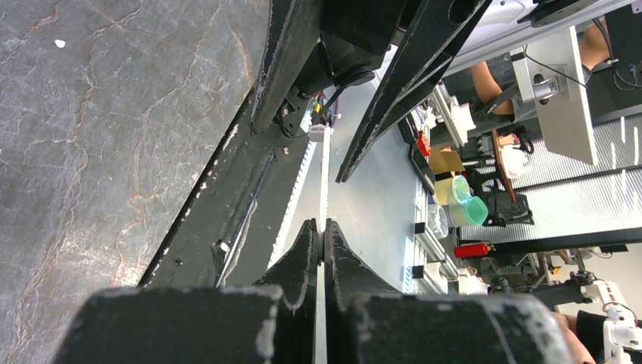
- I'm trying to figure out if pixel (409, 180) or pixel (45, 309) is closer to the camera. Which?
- Pixel (45, 309)
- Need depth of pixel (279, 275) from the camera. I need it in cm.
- 8.2cm
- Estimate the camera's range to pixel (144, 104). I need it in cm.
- 29.7cm
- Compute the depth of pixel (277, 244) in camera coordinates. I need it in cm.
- 39.0cm
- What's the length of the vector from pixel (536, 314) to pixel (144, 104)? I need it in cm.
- 33.6cm
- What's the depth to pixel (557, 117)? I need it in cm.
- 88.5cm
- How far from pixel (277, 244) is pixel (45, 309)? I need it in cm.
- 21.9cm
